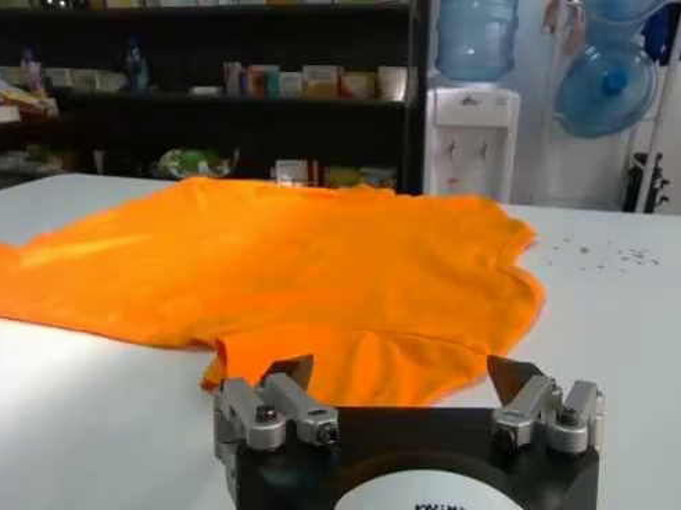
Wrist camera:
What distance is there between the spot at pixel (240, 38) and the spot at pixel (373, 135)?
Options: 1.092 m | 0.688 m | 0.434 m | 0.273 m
0.688 m
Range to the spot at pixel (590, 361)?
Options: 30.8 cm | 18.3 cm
30.8 cm
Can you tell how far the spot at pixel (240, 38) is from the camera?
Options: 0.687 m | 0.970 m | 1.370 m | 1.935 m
1.935 m
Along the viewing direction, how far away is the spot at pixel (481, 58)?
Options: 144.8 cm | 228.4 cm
144.8 cm
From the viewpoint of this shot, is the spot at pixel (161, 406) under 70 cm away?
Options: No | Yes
Yes
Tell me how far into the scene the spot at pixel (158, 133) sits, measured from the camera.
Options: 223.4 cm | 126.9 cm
223.4 cm
